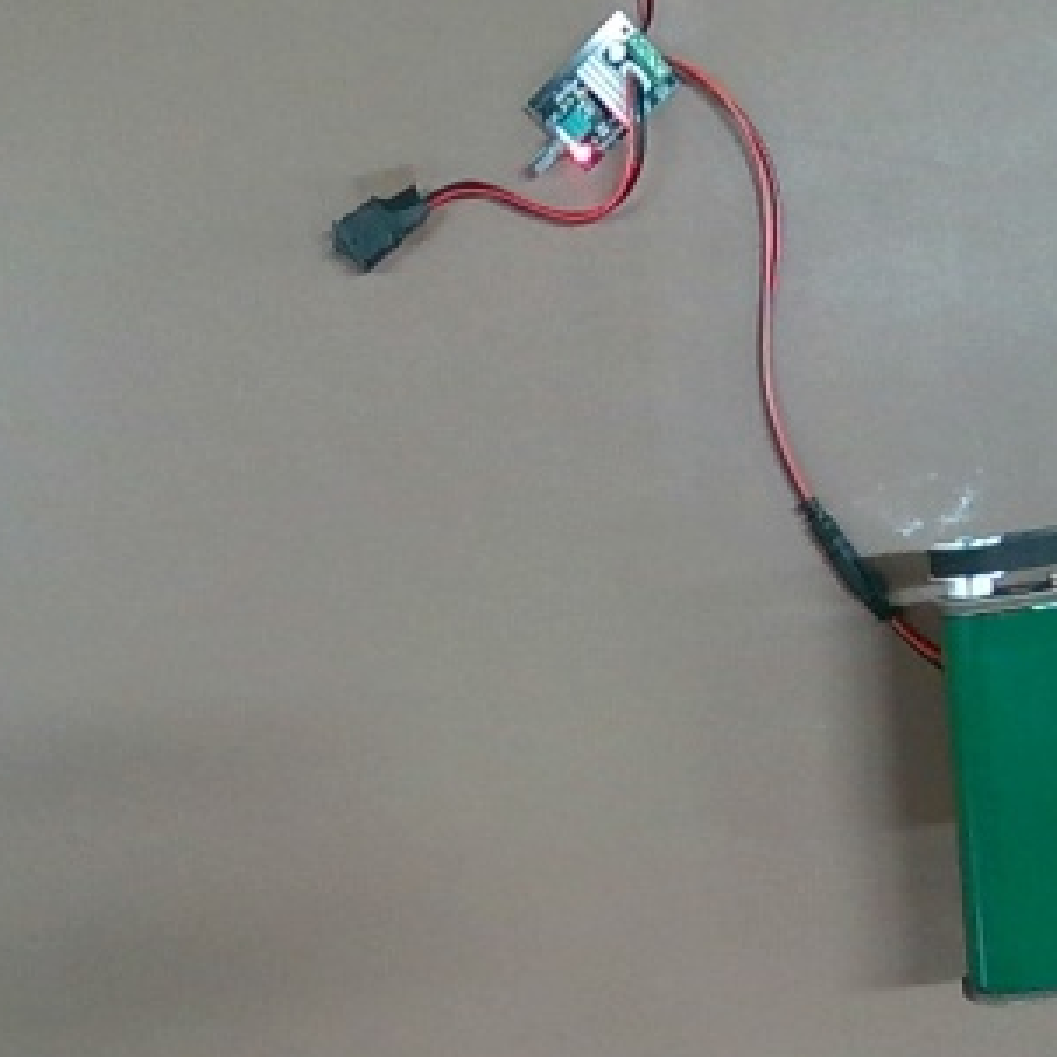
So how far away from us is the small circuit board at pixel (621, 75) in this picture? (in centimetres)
52.0 centimetres
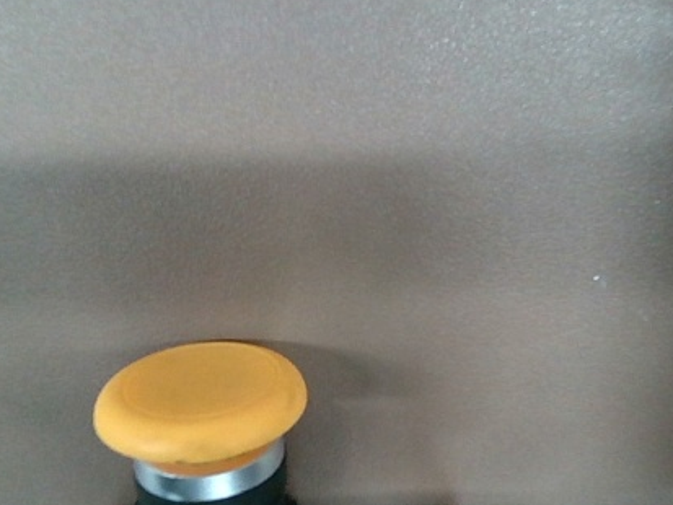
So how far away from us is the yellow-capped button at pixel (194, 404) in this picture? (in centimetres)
11.4 centimetres
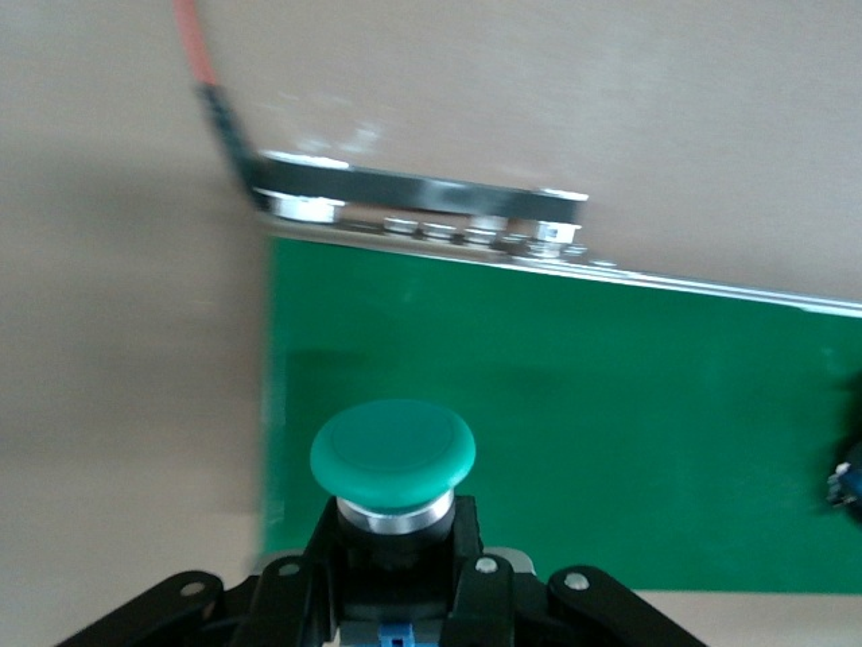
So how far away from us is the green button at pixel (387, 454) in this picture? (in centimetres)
12.5 centimetres
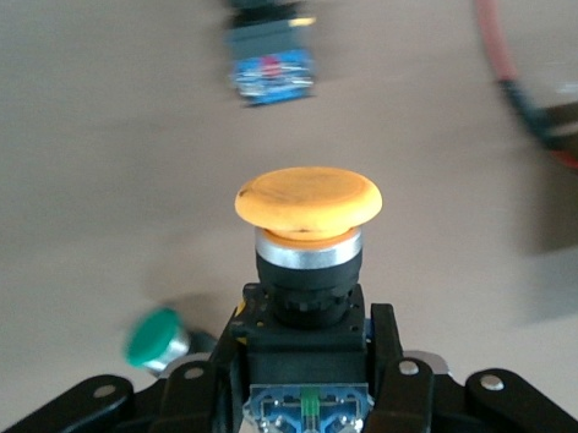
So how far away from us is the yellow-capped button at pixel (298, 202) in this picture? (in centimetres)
11.8 centimetres
